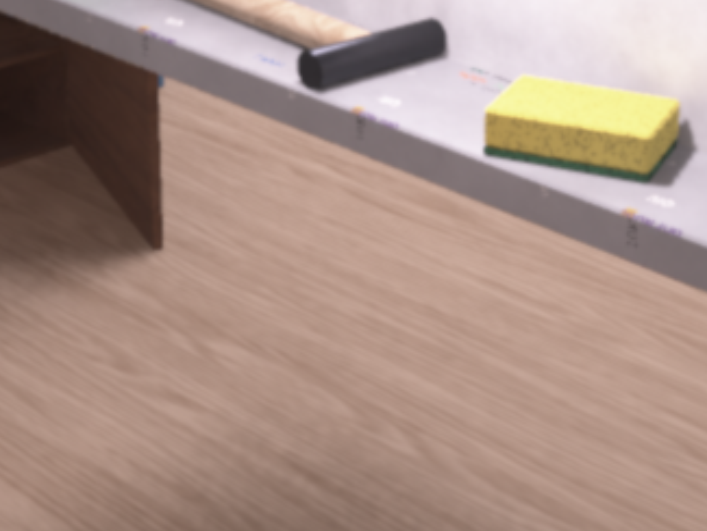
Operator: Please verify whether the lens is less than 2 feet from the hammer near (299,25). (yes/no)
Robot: no
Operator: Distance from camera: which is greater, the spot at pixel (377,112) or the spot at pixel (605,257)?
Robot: the spot at pixel (605,257)
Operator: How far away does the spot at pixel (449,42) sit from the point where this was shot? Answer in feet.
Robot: 4.2 feet
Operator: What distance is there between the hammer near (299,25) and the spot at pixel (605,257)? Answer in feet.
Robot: 4.2 feet
